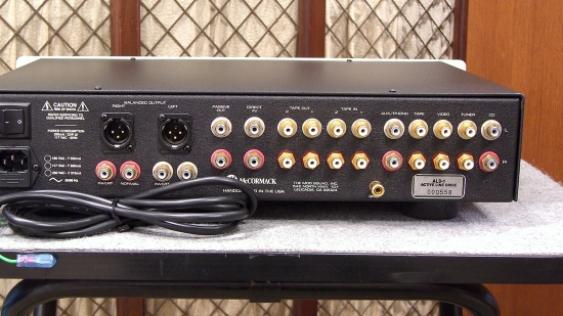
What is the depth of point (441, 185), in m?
0.687
